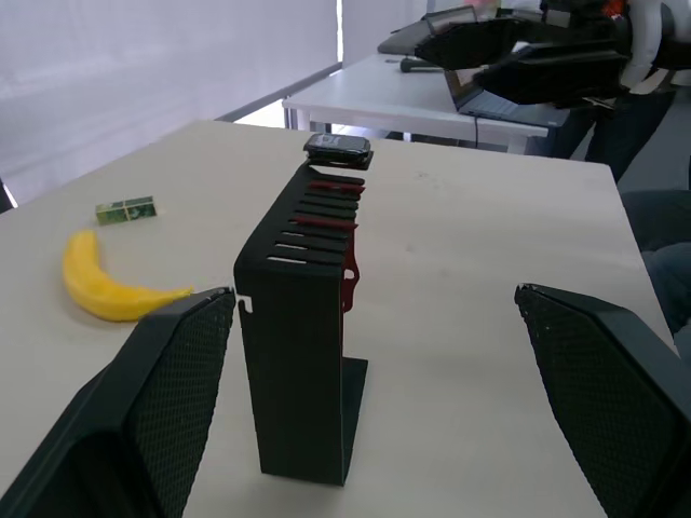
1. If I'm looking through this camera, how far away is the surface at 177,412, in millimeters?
71
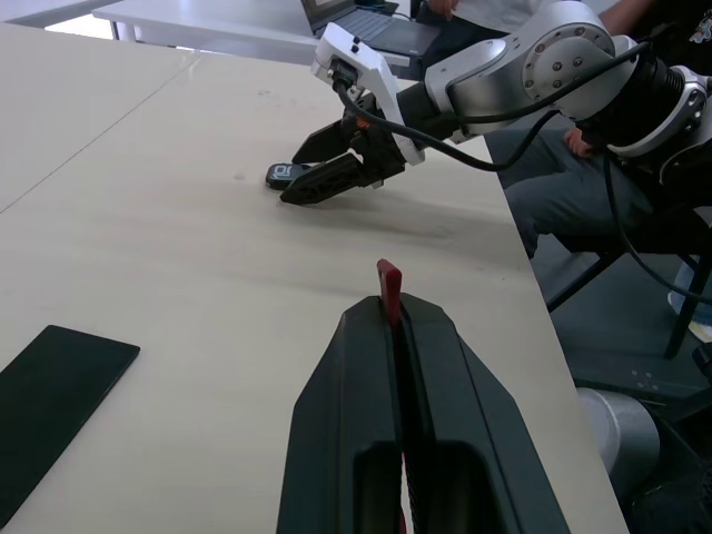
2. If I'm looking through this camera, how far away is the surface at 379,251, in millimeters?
333
